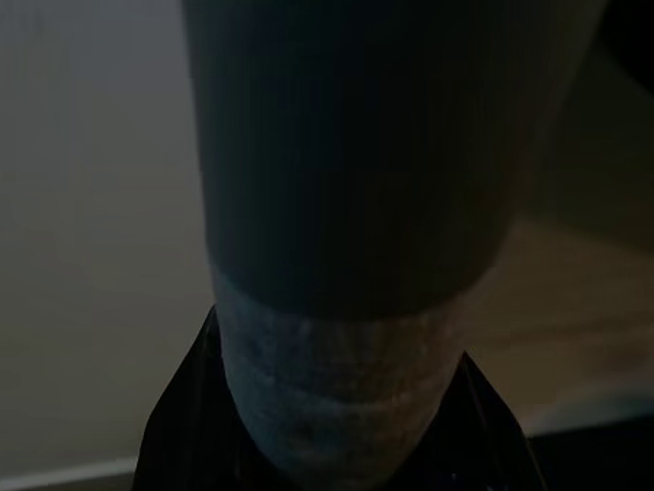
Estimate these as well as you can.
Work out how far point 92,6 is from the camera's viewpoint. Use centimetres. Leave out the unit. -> 36.6
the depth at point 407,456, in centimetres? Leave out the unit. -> 7.0
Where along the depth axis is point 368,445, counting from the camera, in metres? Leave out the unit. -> 0.063
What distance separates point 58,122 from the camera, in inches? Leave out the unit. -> 16.4
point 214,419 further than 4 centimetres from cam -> yes
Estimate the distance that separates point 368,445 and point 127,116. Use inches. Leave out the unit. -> 16.0
